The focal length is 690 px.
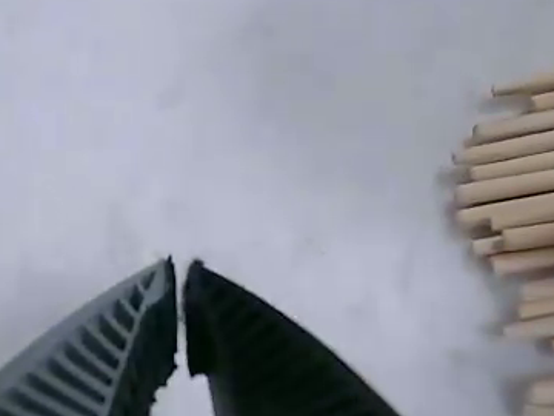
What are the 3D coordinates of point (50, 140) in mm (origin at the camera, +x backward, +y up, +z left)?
(-220, 22, 74)

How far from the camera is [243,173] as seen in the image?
20.6cm

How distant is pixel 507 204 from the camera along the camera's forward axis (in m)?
0.186

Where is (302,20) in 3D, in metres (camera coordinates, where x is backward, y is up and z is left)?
(-0.225, 0.061, -0.008)

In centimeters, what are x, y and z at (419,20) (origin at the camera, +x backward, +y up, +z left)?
(-21.9, 5.9, -4.5)

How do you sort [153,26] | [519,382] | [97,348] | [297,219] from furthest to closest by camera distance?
[153,26], [297,219], [519,382], [97,348]

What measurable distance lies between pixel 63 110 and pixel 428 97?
11.6cm

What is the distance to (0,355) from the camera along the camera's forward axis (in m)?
0.194

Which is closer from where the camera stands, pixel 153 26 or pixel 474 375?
pixel 474 375

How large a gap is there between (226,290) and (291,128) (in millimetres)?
94

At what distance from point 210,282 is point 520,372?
89 mm

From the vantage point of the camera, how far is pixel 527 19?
0.702 feet

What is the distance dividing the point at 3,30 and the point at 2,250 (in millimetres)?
87

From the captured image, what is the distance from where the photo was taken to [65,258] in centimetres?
20.3

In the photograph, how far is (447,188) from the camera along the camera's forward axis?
7.72 inches

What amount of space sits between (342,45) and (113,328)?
5.47 inches

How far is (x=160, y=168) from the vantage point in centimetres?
21.1

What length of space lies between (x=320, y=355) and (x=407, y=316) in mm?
81

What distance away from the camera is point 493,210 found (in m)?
0.186

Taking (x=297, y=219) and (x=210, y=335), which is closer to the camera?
(x=210, y=335)

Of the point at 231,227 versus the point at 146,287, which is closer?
the point at 146,287

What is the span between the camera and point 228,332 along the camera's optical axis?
11.3cm

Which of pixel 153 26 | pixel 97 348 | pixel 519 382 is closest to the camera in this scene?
pixel 97 348
